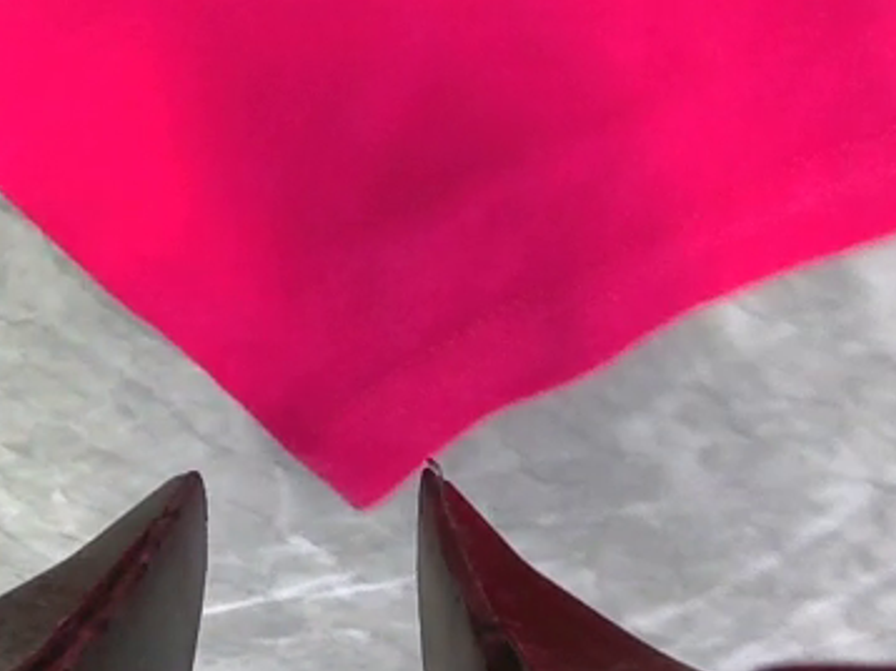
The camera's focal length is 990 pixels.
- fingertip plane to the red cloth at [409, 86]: 34 mm
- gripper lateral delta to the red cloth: right by 14 mm
